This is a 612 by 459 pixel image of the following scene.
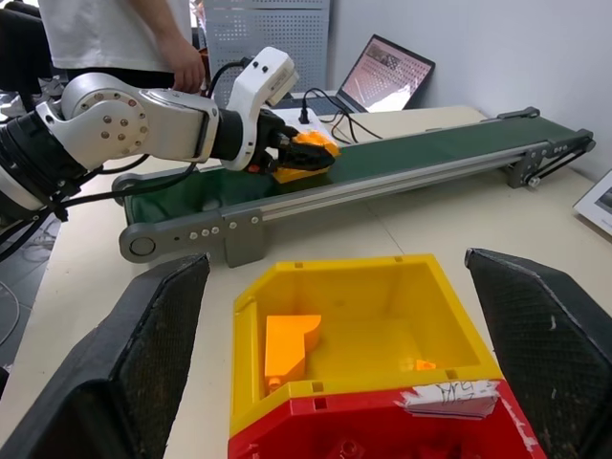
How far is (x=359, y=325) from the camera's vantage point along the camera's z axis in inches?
14.72

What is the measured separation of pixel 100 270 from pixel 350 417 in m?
0.323

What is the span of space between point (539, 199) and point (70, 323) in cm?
64.5

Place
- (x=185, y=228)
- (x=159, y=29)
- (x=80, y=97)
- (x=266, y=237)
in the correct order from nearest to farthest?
(x=80, y=97) < (x=185, y=228) < (x=266, y=237) < (x=159, y=29)

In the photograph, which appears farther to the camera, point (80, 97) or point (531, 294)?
point (80, 97)

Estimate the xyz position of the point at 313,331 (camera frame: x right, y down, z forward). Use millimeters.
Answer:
(10, 87, 334)

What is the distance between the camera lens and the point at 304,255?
461mm

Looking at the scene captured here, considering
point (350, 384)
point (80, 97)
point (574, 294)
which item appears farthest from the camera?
point (80, 97)

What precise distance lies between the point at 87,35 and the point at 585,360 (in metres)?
1.089

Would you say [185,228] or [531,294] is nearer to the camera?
[531,294]

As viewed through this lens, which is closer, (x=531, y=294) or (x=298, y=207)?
(x=531, y=294)

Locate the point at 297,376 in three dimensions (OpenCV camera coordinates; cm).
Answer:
(-0.3, 11.7, 31.0)

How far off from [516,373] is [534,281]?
0.020m

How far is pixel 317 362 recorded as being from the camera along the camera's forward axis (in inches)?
13.38

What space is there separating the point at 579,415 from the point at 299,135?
398 mm

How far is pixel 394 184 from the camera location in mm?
493

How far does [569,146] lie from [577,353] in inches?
29.36

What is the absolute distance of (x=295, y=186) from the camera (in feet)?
1.473

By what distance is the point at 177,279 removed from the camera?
0.082 metres

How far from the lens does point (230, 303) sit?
15.78 inches

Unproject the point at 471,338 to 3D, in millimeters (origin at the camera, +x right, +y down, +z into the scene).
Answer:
(120, 77, 276)

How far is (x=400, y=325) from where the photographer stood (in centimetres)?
37.7

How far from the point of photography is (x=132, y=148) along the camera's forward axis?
12.53 inches
